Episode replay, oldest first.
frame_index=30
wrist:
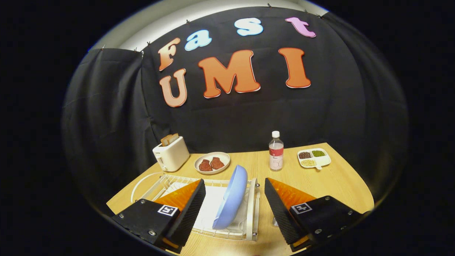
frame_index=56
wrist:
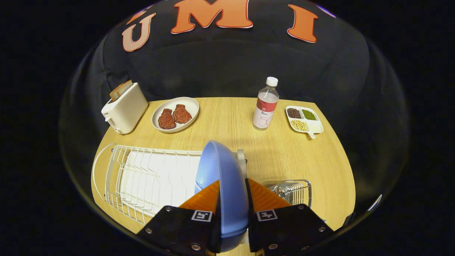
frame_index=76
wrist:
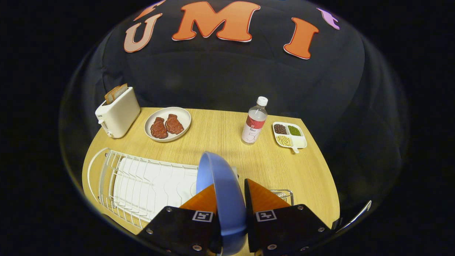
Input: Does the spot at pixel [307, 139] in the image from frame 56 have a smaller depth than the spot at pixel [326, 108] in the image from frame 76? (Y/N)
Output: Y.
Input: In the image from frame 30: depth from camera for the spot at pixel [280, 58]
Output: 520 mm.
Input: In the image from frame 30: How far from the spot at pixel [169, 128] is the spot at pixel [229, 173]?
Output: 693 mm.
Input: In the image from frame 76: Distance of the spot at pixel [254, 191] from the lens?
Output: 104 mm.
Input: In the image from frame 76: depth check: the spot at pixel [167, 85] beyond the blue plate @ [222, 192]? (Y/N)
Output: Y.
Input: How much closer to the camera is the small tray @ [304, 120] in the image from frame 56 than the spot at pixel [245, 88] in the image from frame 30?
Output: 266 mm.
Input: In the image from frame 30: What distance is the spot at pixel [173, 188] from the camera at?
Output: 408 mm.
